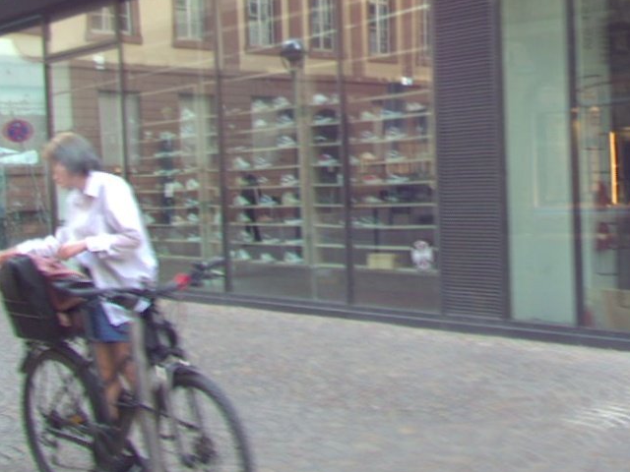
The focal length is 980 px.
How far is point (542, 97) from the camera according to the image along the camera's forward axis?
8032 mm

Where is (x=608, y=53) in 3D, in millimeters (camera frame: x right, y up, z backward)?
(2473, 1486, -7929)

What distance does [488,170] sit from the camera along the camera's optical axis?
804 cm

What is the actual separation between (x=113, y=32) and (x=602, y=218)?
7.21 meters

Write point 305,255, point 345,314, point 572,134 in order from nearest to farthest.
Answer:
point 572,134 → point 345,314 → point 305,255

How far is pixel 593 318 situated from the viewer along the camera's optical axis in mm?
7518

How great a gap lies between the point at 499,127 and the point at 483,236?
0.91 m

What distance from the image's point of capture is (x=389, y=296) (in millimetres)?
11121

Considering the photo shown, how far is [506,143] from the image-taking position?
26.3 ft

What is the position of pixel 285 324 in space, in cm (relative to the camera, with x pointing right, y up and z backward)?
(-24, -82, -971)

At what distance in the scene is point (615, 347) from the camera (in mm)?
7207

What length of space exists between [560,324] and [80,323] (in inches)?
181

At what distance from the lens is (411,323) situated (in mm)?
8896

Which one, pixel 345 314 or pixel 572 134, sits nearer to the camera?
pixel 572 134

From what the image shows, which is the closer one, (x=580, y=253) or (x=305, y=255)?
(x=580, y=253)

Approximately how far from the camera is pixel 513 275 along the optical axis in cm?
804

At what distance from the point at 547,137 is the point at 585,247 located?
1119 mm

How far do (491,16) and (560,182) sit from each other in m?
1.45

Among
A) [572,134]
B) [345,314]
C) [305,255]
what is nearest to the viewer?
[572,134]

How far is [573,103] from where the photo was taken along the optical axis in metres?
7.39

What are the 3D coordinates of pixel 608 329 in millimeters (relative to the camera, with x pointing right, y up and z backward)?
(2248, -696, -7288)

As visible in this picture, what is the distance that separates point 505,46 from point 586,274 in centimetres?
199
